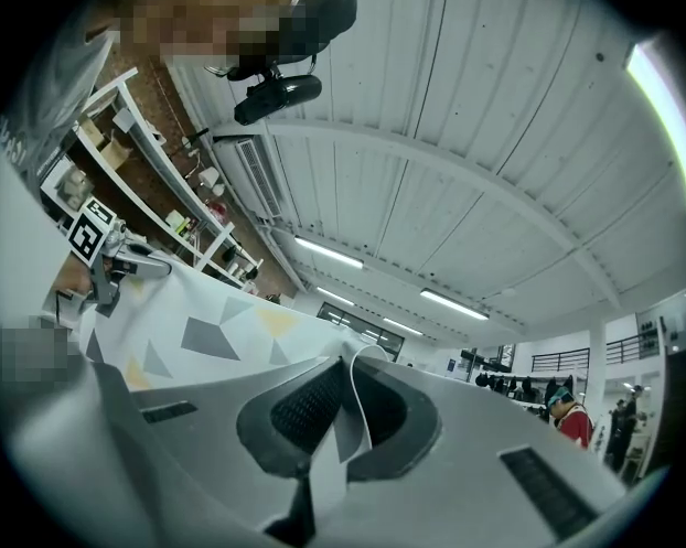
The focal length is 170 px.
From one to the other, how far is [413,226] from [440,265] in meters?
0.80

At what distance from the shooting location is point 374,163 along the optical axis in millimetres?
1423

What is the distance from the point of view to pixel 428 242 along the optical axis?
1968 millimetres

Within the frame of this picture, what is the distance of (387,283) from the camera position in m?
3.53

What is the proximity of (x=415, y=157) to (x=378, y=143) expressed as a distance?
285 mm

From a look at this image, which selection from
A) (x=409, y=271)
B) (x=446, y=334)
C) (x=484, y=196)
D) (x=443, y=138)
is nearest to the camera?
(x=443, y=138)

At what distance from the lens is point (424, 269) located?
2.49 metres

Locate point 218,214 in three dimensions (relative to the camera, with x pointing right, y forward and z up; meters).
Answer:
(-1.558, 1.762, 0.759)

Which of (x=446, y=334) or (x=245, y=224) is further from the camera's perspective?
(x=446, y=334)

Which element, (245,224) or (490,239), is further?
(245,224)

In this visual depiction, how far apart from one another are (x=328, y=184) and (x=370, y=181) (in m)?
0.54

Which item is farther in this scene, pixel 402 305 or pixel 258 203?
pixel 402 305

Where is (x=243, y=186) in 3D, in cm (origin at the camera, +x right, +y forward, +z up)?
(-147.4, 211.0, 130.1)

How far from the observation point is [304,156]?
1.63 m

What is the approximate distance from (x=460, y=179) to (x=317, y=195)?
1.69m

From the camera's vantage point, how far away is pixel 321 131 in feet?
3.74

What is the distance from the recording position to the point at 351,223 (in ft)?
7.68

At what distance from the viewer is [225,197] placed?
223.5 cm

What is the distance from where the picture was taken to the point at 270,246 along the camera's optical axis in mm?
3556

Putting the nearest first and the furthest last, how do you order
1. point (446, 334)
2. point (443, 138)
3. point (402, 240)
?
point (443, 138), point (402, 240), point (446, 334)

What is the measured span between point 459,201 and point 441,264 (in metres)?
1.07

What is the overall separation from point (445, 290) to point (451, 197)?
1.76 m

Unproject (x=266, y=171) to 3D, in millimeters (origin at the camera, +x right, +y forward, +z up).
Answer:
(-1005, 1900, 1358)
